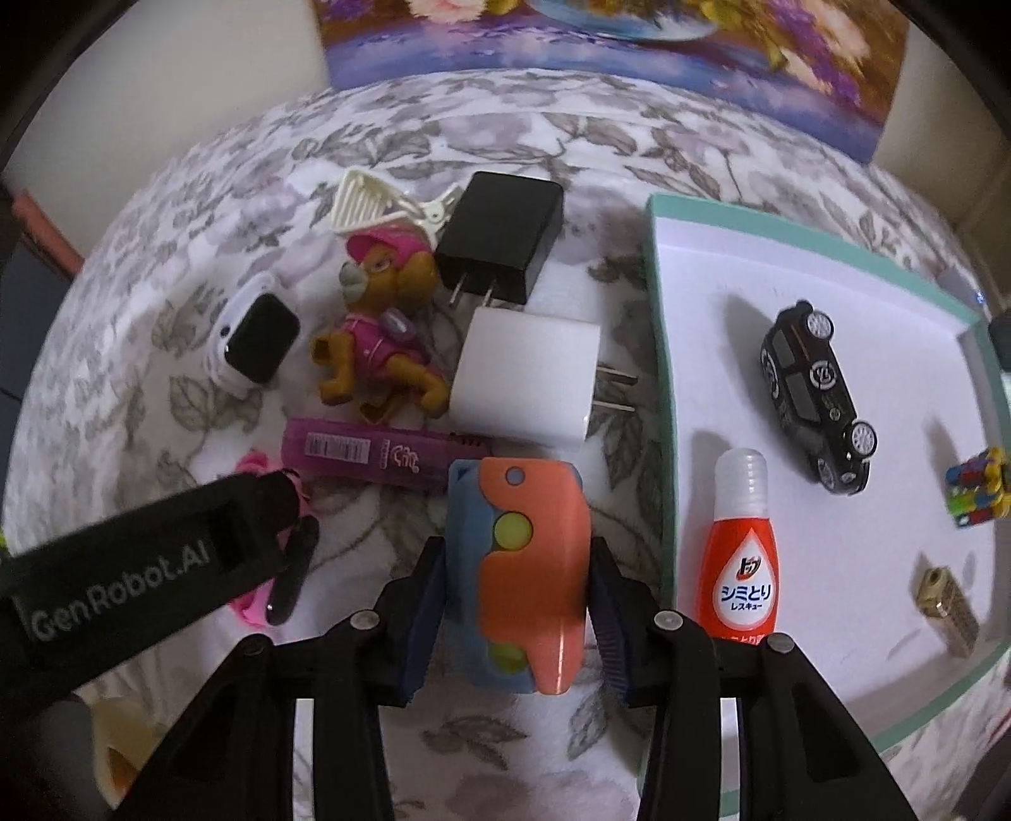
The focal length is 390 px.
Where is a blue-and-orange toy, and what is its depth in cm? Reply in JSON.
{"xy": [517, 517], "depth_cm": 10.1}
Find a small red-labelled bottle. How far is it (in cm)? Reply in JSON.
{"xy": [738, 583], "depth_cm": 9.6}
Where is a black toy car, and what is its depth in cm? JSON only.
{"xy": [802, 372], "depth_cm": 10.6}
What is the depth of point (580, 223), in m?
0.16
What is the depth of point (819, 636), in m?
0.10
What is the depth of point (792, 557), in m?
0.11
